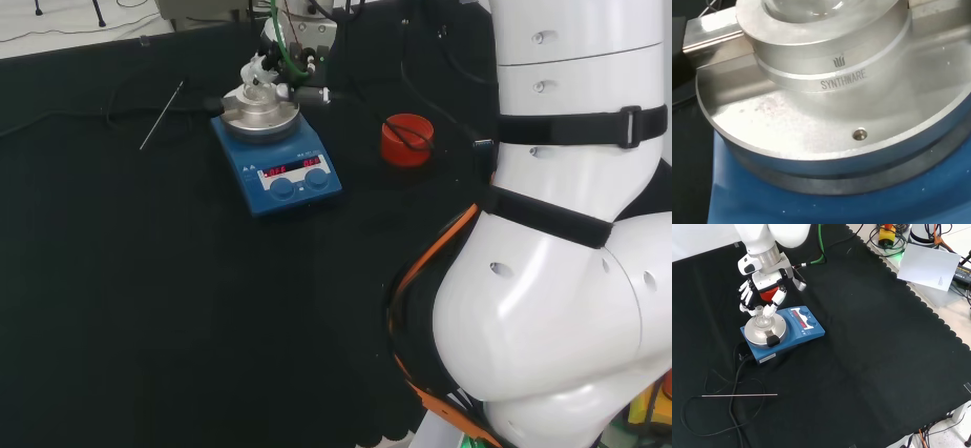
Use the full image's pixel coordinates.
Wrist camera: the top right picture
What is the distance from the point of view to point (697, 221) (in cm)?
23.5

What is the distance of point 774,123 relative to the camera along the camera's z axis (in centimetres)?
15.2

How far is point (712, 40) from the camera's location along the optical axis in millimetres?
162

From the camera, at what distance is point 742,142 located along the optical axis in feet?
0.49

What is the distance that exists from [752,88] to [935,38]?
3.30 inches

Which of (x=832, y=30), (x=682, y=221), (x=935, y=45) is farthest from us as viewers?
(x=682, y=221)

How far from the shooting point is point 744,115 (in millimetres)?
158

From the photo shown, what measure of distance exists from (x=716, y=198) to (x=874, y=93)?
0.09 meters

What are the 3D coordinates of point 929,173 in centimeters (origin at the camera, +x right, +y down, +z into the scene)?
(4.6, 2.6, 16.1)

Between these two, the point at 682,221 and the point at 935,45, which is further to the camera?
the point at 682,221

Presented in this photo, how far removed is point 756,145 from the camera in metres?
0.15

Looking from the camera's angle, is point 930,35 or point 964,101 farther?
point 930,35

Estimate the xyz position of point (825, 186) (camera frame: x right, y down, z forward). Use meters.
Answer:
(0.002, 0.032, 0.157)

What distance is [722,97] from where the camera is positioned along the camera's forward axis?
0.17 m

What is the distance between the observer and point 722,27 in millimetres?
166

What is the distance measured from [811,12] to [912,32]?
4.6 cm
